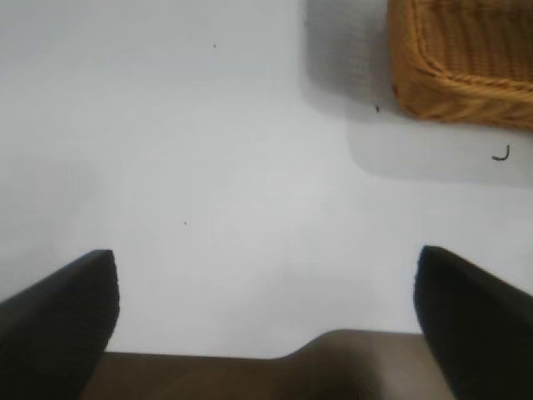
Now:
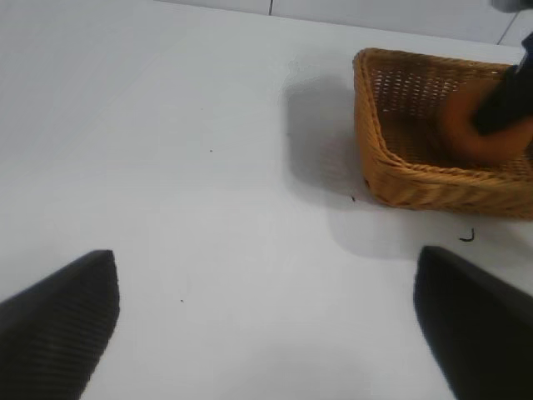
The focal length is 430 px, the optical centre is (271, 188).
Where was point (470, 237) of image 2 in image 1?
[503, 155]
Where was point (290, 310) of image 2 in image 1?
[300, 232]
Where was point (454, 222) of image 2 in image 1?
[488, 137]
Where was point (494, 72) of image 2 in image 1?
out of view
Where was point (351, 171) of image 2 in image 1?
[378, 74]
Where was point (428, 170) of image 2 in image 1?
[473, 82]
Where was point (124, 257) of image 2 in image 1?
[121, 171]
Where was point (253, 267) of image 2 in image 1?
[262, 185]
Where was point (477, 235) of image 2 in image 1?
[512, 153]
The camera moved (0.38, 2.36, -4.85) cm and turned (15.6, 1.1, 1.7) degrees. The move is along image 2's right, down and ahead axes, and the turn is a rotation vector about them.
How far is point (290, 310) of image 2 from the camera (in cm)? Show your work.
Match in image 1: (300, 232)
Lens distortion: small
Without the rotation = (300, 232) rotated by (-15.6, -1.1, -1.7) degrees = (297, 356)
Parallax in y = 356 - 310 = 46 px
Pixels from centre = 356 - 188 = 168 px
Depth = (focal length * move down - pixels from centre * move ahead) / parallax = (430 * 2.36 - 168 * (-4.85)) / 46 = (1014.8 - (-814.8)) / 46 = 1829.6 / 46 = 39.8 cm
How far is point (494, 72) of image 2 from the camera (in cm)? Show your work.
Match in image 1: out of view, so can't triangulate
Depth by eye ~ 51.7 cm
